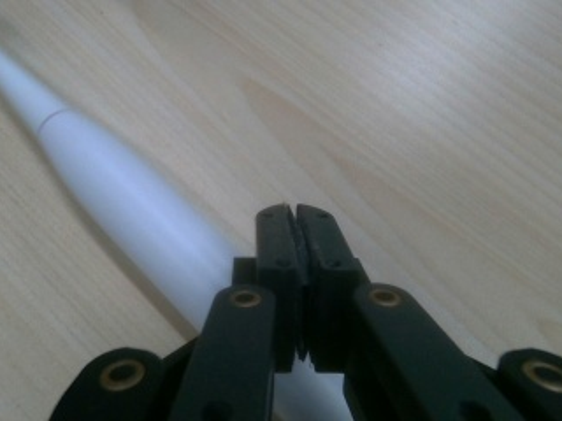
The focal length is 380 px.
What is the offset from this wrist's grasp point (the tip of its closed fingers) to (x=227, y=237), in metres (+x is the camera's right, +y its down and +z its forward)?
(-0.019, 0.003, 0.015)

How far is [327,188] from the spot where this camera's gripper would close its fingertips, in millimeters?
45

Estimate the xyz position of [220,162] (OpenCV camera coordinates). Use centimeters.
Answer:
(-2.4, -1.9, 14.8)

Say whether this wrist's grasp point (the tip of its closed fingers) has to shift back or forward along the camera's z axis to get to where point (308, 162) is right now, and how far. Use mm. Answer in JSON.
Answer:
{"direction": "forward", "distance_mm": 42}

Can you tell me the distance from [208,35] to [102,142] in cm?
7.2

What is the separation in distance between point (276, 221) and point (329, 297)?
1.04 inches

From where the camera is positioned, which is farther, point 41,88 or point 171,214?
point 41,88

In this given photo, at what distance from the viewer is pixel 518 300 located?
14.7 centimetres

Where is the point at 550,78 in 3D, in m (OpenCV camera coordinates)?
(0.133, -0.066, 0.197)

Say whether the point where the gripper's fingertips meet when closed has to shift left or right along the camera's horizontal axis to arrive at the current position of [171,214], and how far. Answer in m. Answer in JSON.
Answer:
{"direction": "left", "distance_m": 0.033}

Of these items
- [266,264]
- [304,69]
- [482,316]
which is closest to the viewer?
[266,264]

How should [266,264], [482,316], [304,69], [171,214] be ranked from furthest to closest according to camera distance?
[304,69] → [482,316] → [171,214] → [266,264]

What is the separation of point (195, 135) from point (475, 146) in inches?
4.75

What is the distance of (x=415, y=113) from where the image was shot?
174 mm

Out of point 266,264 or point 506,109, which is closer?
point 266,264

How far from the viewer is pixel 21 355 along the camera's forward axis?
111 millimetres

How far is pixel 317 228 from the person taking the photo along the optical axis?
0.092 meters

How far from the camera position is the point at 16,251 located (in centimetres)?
12.2

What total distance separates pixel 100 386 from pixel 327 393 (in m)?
0.060

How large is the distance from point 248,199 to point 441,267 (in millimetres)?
77

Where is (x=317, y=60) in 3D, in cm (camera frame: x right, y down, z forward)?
(1.6, -6.9, 17.6)

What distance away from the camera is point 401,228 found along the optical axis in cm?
15.0

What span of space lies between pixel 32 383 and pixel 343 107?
0.152 m

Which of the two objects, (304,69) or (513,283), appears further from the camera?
(304,69)

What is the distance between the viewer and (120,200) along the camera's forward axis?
0.116 meters

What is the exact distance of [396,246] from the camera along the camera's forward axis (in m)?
0.147

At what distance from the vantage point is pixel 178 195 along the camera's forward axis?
0.448ft
